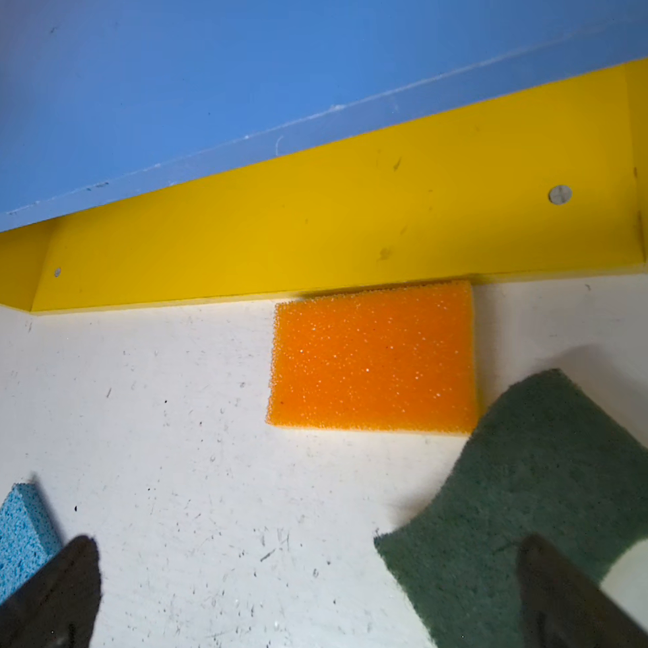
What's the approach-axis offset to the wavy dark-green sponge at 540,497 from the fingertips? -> Counting only the direction the gripper points, the wavy dark-green sponge at 540,497 is ahead of the jaw tips by 6.5 cm.
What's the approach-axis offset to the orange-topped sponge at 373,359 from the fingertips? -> Counting only the direction the gripper points, the orange-topped sponge at 373,359 is ahead of the jaw tips by 13.4 cm.
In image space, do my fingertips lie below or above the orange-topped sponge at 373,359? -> The fingertips appear below the orange-topped sponge at 373,359 in the image.
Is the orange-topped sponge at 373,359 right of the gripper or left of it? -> For alignment with the orange-topped sponge at 373,359, the direction of travel is right.
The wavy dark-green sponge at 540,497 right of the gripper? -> yes
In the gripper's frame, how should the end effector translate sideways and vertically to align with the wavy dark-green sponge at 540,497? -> In the tool frame, pointing the fingers straight at the wavy dark-green sponge at 540,497 calls for a shift of 9.2 cm right and 5.5 cm down.
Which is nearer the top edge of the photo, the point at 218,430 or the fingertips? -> The point at 218,430 is closer to the top edge than the fingertips.
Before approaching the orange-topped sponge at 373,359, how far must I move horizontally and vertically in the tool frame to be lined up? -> Aligning the claw with the orange-topped sponge at 373,359 in the gripper's own frame takes 3.3 cm right and 4.0 cm down.
